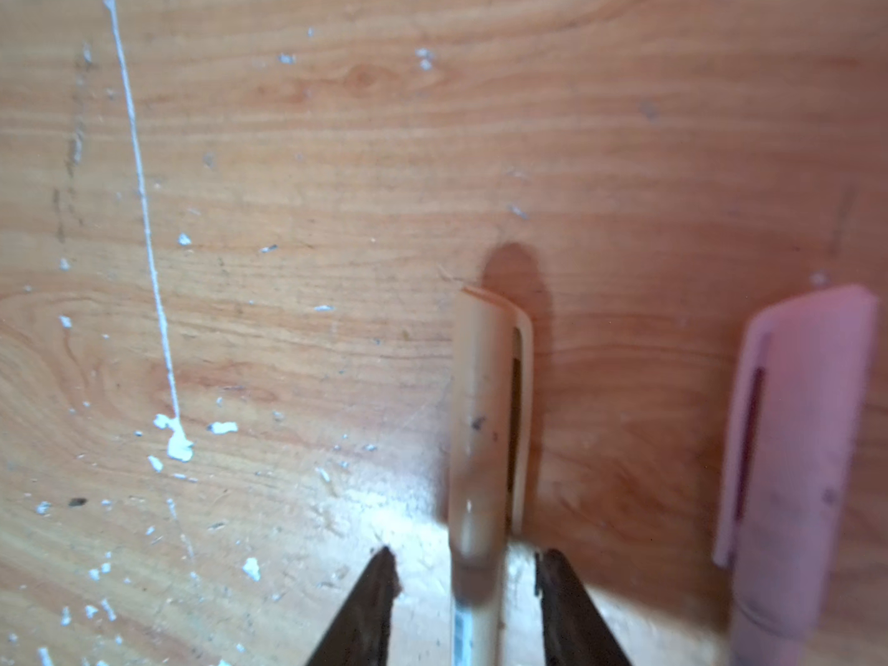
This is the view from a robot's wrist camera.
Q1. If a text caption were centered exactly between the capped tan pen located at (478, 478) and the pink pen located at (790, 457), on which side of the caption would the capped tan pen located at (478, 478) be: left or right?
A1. left

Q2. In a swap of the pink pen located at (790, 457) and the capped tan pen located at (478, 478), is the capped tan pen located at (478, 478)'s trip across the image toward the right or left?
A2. right

